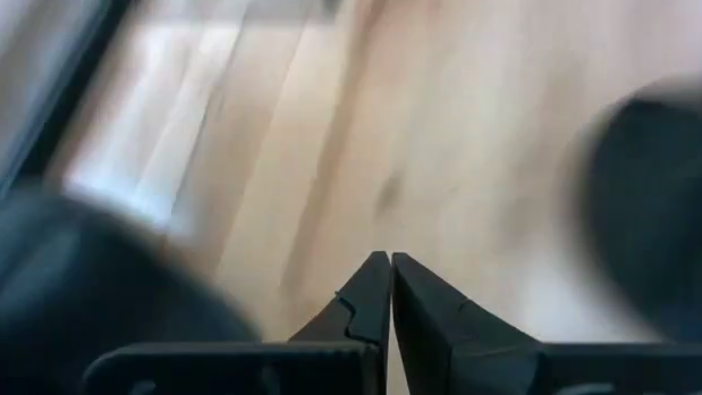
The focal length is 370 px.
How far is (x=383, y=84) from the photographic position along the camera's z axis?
10.43 inches

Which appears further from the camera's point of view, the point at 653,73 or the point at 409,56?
the point at 409,56

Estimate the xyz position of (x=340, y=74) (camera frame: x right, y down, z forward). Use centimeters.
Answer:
(-0.8, -9.3, 28.0)

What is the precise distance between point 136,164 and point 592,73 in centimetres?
33.5

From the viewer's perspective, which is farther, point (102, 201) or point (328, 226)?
point (102, 201)

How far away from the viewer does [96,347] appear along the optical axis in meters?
0.21

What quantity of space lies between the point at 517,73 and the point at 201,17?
0.29 meters

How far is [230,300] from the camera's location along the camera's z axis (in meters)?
0.23

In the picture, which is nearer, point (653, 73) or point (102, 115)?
point (653, 73)

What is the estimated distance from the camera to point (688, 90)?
20.6cm

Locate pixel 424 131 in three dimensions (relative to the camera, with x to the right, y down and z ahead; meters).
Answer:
(0.048, -0.043, 0.241)

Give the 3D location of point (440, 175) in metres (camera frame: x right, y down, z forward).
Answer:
(0.055, -0.013, 0.225)

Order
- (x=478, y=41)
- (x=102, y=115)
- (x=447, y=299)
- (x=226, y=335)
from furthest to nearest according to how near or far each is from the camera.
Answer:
(x=102, y=115)
(x=478, y=41)
(x=226, y=335)
(x=447, y=299)

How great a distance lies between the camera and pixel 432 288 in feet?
0.26

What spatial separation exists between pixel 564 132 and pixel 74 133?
391mm

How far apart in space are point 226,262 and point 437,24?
0.23m

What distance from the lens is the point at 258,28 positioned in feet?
1.07

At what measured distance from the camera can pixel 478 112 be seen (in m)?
0.24

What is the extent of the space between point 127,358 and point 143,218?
0.27m

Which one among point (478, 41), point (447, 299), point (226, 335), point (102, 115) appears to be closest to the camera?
point (447, 299)

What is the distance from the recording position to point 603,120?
212 mm

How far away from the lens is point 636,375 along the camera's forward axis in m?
0.04

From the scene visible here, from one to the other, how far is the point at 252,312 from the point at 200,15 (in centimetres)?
29.4
